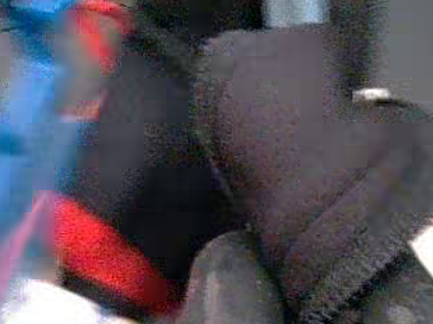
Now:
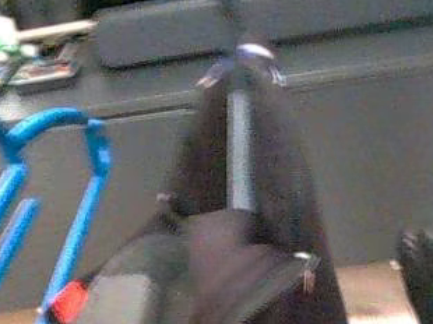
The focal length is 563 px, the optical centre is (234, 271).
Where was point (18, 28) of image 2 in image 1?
out of view
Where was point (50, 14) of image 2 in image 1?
out of view
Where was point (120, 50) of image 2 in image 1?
out of view
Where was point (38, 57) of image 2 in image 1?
out of view
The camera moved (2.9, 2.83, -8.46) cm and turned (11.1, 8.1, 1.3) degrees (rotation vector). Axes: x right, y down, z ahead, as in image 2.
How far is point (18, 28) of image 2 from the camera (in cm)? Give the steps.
Same point in image 1: out of view, so can't triangulate
Depth: about 93.6 cm
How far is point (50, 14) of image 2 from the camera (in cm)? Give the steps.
Same point in image 1: out of view, so can't triangulate
Depth: about 91.8 cm
